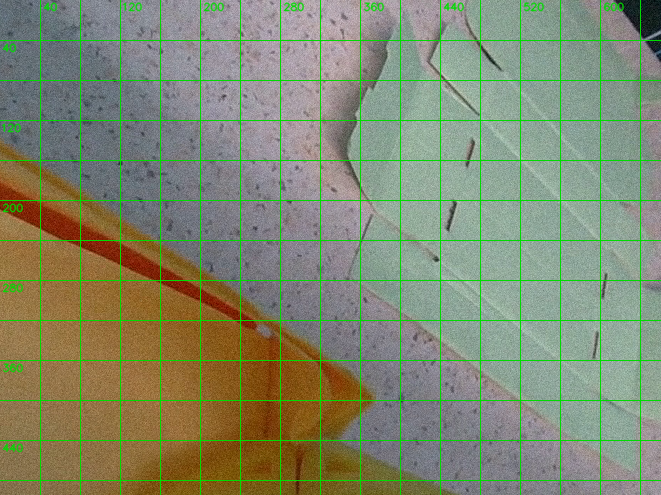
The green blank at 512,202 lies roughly 28 cm from the fingertips.
